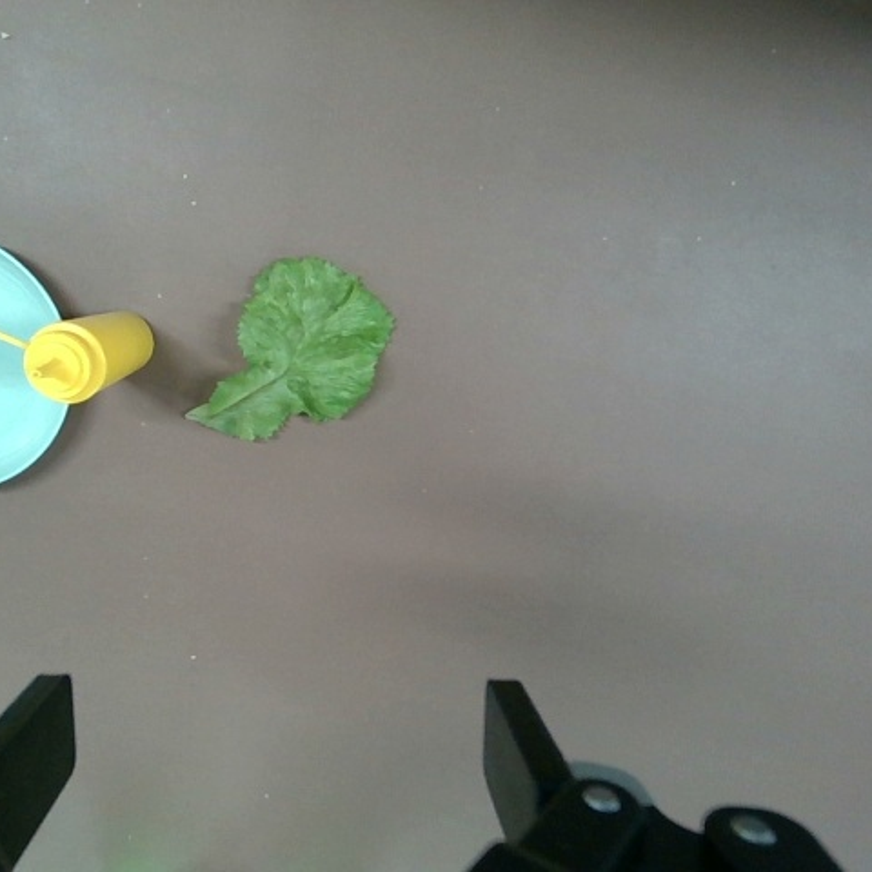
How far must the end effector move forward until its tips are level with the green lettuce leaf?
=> 15.2 inches.
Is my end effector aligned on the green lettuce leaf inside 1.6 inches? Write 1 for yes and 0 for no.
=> 0
